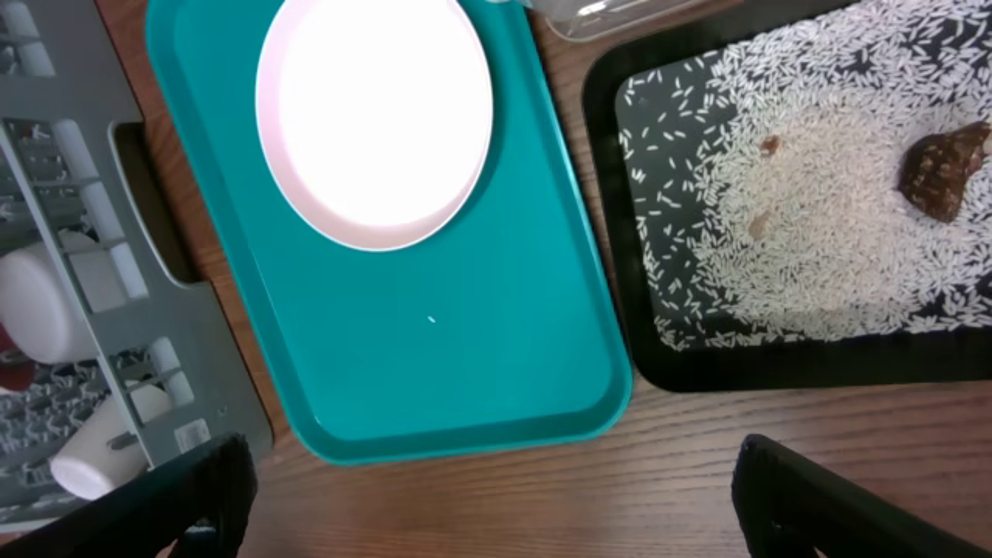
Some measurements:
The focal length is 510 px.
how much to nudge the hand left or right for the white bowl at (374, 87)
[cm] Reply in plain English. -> The side offset from the fingertips to the white bowl at (374, 87) works out to 8.2 centimeters to the left.
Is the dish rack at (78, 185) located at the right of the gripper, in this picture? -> no
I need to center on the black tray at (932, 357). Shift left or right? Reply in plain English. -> The black tray at (932, 357) lies to the gripper's right.
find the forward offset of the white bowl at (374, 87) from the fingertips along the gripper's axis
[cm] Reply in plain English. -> To be level with the white bowl at (374, 87), the gripper must still advance 29.4 centimeters.
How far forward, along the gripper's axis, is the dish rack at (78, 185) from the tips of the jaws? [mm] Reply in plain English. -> Only counting the approach direction, the dish rack at (78, 185) is forward of the fingertip plane by 309 millimeters.
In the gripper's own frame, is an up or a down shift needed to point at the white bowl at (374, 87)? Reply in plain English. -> In gripper coordinates, pointing straight at the white bowl at (374, 87) requires the gripper to move up.
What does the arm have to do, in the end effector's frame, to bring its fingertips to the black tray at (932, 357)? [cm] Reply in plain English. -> In the gripper frame, the offset from the fingertips to the black tray at (932, 357) is 22.3 centimeters to the right, 7.1 centimeters down and 14.3 centimeters forward.
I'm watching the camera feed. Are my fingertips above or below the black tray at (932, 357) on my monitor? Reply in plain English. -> In the image, the fingertips are below the black tray at (932, 357).
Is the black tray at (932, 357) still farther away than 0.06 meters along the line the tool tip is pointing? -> yes
